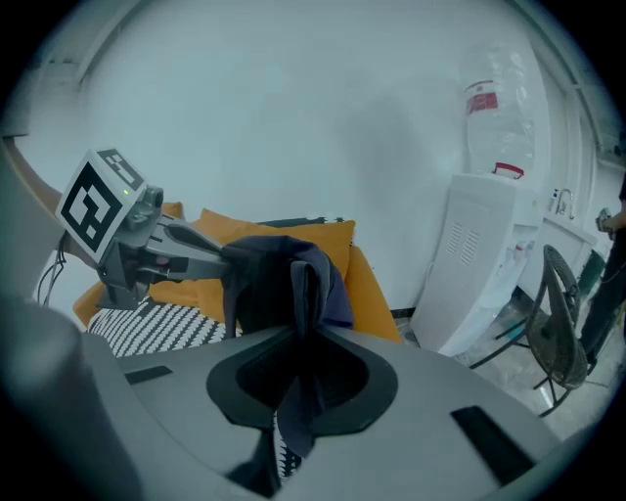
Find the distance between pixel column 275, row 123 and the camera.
42.6cm

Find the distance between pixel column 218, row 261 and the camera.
16.5cm

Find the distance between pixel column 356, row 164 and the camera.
47.2cm

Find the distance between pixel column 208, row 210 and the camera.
45.6cm

